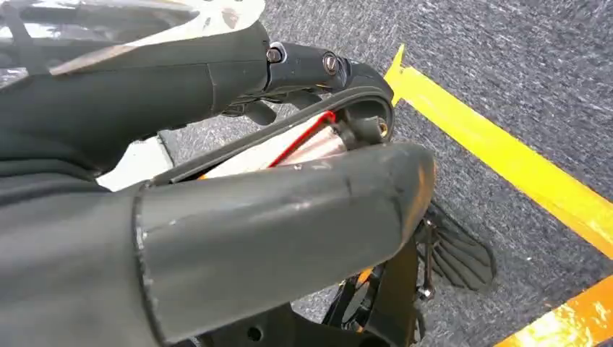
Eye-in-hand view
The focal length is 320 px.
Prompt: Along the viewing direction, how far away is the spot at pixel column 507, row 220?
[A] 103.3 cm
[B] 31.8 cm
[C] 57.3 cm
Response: [C] 57.3 cm

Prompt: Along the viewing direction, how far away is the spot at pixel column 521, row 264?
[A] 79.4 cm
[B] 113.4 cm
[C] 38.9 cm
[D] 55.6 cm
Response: [D] 55.6 cm

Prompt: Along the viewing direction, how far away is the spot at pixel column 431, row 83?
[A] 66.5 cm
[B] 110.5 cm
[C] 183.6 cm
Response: [A] 66.5 cm

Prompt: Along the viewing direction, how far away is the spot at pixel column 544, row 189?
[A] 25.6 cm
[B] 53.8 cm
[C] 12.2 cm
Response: [B] 53.8 cm

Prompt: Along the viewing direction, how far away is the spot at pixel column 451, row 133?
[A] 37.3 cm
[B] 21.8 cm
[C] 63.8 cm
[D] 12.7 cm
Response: [C] 63.8 cm

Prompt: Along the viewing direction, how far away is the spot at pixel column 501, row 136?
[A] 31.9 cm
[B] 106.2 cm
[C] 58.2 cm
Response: [C] 58.2 cm

